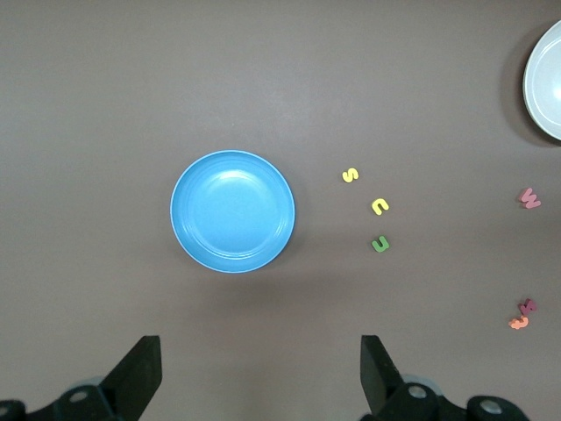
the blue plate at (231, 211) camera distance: 0.560 meters.
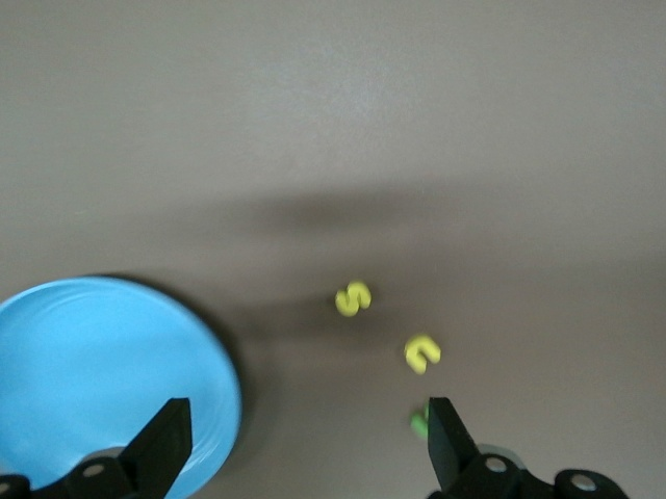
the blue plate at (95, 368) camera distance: 0.312 meters.
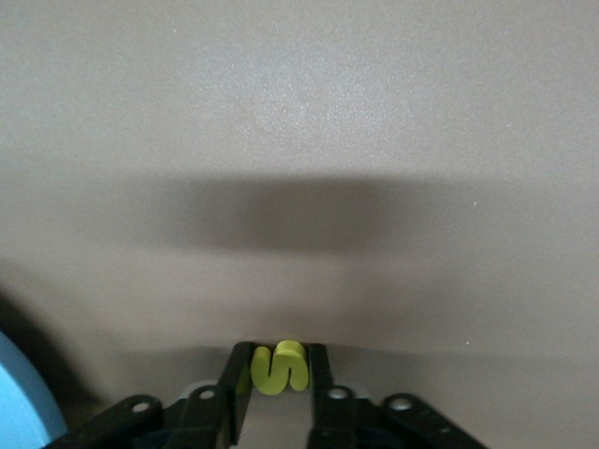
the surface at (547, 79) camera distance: 0.129 meters.
